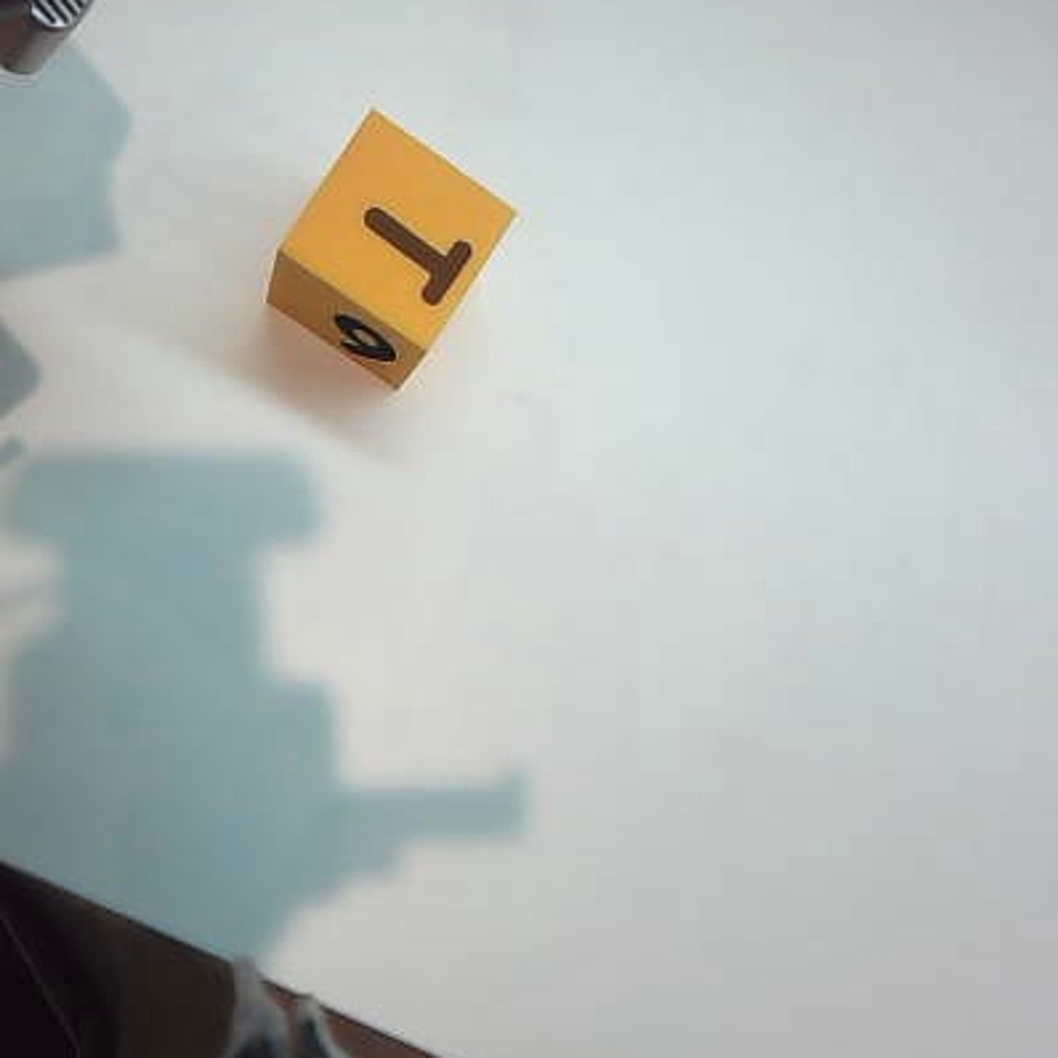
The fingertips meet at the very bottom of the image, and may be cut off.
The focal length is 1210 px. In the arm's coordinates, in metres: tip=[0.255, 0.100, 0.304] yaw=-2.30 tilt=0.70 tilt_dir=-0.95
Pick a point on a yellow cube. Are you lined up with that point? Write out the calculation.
Yellow cube: at (397, 232)
Going straight down, the gripper lands at: (212, 805)
Error right in the picture ≈ 0.044 m
Error up in the picture ≈ 0.164 m
Picture right, in the arm's axes = (cos(yaw), sin(yaw)) = (cos(-2.30), sin(-2.30)) = (-0.666, -0.746)
Picture up, in the arm's axes = (-sin(yaw), cos(yaw)) = (0.746, -0.666)
Move = error right × picture right + error up × picture up = 0.044 × (-0.666, -0.746) + 0.164 × (0.746, -0.666) = (0.093, -0.142) m
Target = tip + move = (0.255, 0.100) + (0.093, -0.142) = (0.348, -0.042) m
Distance to move = √(0.093² + (-0.142)²) = 0.170 m
Lined up (within 0.02 m)? 0.170 ≥ 0.02, so no
